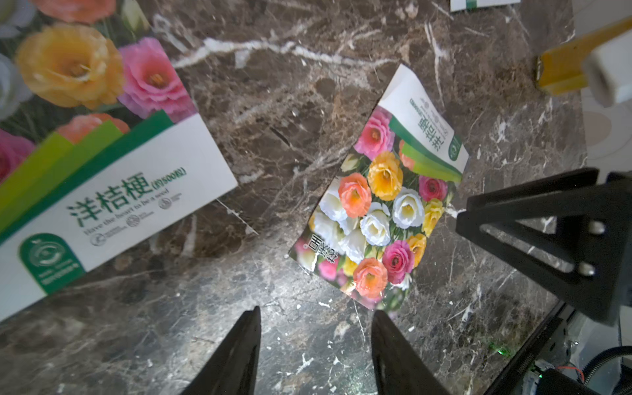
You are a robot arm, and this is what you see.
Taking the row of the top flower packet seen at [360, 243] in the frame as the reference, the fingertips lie below it.
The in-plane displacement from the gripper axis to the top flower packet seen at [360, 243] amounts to 1.5 in to the right and 0.9 in down.
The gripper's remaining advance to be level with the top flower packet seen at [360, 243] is 3.2 in.
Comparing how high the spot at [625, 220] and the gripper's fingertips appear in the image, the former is higher.
